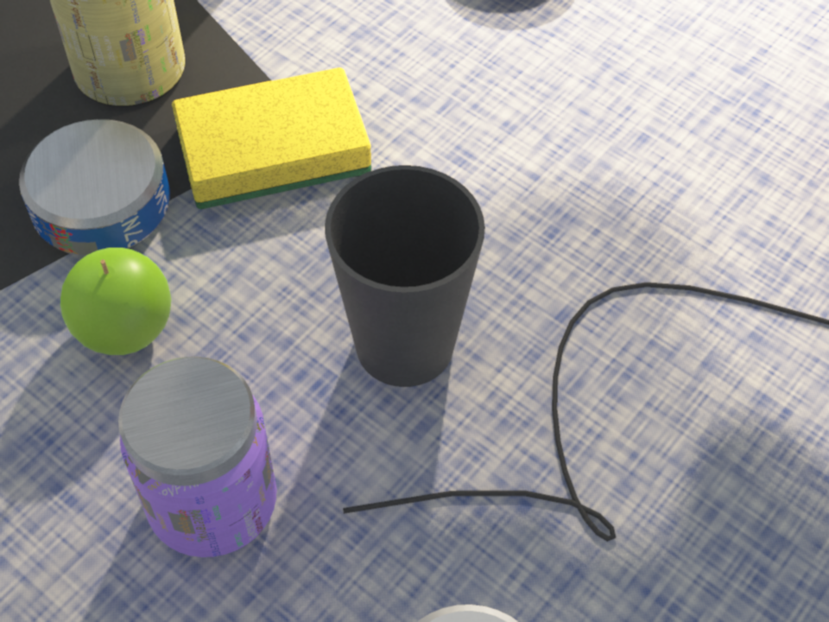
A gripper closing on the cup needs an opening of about 7.4 cm.
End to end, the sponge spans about 11.1 cm.
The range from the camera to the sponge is 77.1 cm.
